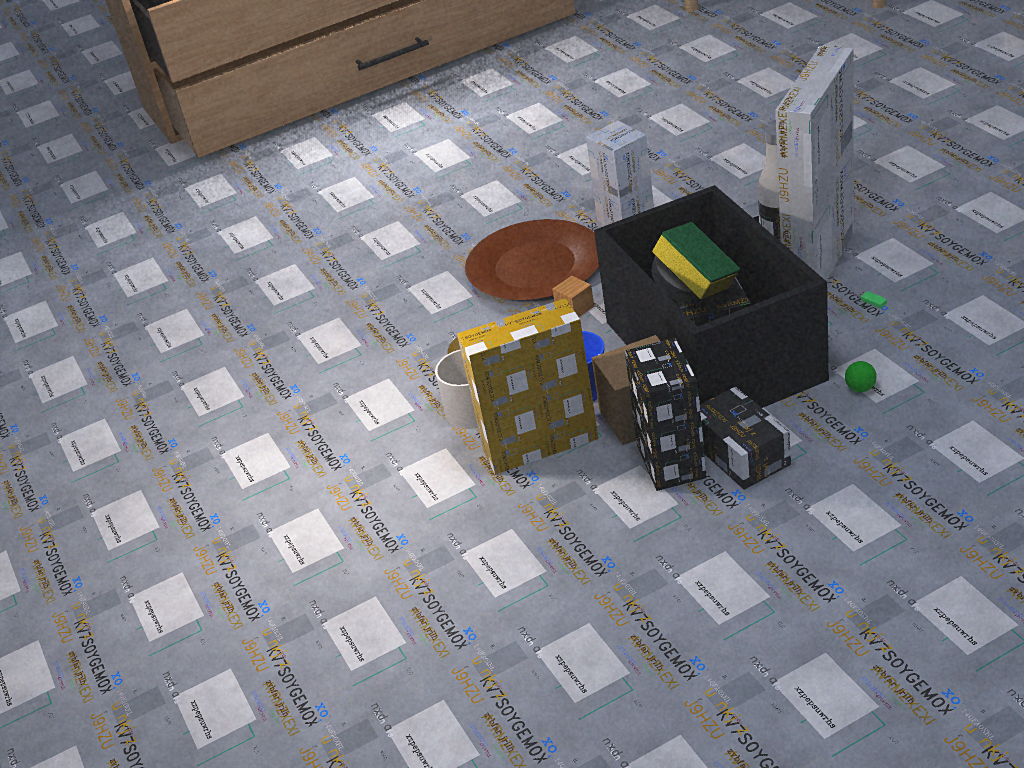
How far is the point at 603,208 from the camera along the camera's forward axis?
7.493ft

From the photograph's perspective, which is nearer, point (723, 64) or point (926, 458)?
point (926, 458)

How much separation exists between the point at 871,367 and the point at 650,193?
1.664ft

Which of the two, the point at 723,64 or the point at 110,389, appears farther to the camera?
the point at 723,64

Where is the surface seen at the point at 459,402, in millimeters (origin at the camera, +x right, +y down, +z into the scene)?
(-74, 26, 1996)

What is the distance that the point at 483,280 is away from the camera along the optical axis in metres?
2.287

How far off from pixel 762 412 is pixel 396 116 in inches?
48.07

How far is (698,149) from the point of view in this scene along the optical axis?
2.522m

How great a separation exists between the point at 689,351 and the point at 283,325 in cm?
73.7

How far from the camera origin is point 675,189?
2432 millimetres

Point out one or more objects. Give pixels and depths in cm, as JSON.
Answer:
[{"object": "box", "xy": [619, 172], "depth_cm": 220.1}]

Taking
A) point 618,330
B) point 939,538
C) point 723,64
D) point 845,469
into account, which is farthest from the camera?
point 723,64

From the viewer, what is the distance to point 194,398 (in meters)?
2.181

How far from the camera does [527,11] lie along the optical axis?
9.642 ft

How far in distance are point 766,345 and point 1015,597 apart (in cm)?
46.3

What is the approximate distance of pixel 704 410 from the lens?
188.5 cm

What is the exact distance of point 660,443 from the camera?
1819 mm

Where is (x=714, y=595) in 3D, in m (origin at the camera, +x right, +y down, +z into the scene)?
(0.244, 0.255, 1.715)
